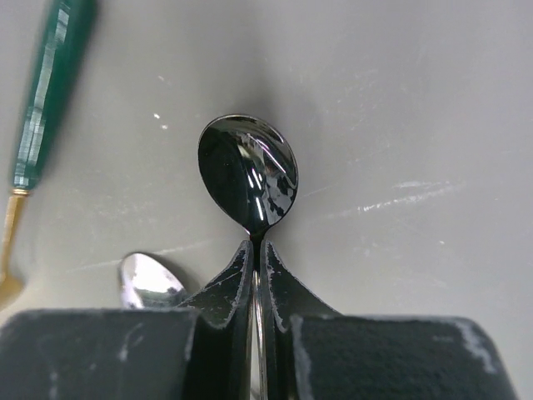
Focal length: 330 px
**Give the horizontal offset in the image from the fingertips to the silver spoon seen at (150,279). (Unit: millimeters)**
Probably 53 millimeters to the left.

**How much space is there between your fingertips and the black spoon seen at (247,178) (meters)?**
That's about 0.039 meters.

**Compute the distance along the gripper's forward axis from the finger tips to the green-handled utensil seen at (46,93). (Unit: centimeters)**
Something like 3.1 centimeters.

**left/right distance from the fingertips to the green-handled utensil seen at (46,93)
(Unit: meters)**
0.080 meters to the left, more or less.

